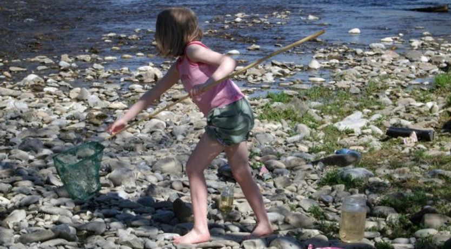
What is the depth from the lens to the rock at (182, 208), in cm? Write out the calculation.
Edge pixels: (180, 198), (180, 222)
Physical size parallel to the image plane ≈ 17.1 cm
Size in pixels = 222 − 198 = 24 px
Focal length ≈ 740 px
Distance from the camera = focal length × physical size / size in pixels = 740 × 17.1 / 24 = 527.3 cm
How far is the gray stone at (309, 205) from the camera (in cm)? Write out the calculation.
Edge pixels: (298, 204), (318, 204)
Physical size parallel to the image plane ≈ 15.4 cm
Size in pixels = 318 − 298 = 20 px
Distance from the camera = focal length × physical size / size in pixels = 740 × 15.4 / 20 = 569.8 cm
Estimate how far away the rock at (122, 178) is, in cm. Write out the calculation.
Edge pixels: (107, 178), (135, 174)
Physical size parallel to the image plane ≈ 23.0 cm
Size in pixels = √((135 − 107)² + (178 − 174)²) = 28 px
Distance from the camera = focal length × physical size / size in pixels = 740 × 23.0 / 28 = 607.9 cm
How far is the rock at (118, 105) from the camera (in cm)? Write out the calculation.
Edge pixels: (107, 106), (127, 106)
Physical size parallel to the image plane ≈ 25.6 cm
Size in pixels = 127 − 107 = 20 px
Distance from the camera = focal length × physical size / size in pixels = 740 × 25.6 / 20 = 947.2 cm
